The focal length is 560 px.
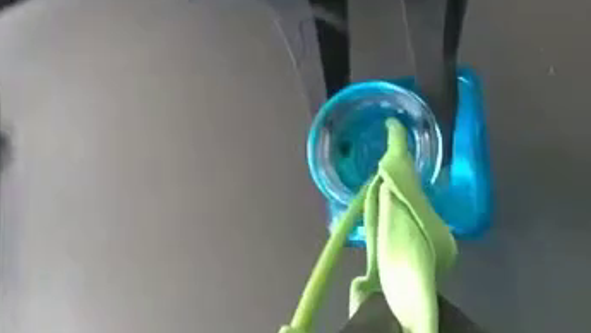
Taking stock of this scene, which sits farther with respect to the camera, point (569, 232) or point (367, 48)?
point (367, 48)

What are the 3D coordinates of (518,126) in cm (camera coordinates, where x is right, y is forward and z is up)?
(13.0, 31.6, 2.4)

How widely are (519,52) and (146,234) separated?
0.280 meters

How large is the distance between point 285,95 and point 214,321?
0.528ft

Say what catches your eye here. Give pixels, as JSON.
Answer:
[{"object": "tulip stems", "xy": [396, 237]}]

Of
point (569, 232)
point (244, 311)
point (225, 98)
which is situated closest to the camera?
point (569, 232)

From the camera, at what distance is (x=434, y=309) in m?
0.086

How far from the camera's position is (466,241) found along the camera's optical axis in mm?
303

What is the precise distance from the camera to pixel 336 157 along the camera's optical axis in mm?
175

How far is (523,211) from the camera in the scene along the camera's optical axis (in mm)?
297

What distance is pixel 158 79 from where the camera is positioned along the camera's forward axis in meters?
0.457

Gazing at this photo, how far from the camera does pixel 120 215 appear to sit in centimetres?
42.5

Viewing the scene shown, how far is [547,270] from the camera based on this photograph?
28.0cm

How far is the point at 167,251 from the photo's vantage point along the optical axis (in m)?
0.395

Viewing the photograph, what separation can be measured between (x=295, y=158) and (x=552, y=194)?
0.164 meters

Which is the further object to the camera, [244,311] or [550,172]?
[244,311]

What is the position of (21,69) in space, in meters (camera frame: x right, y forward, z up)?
(-0.243, 0.536, 0.085)

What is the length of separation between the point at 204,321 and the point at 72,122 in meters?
0.219
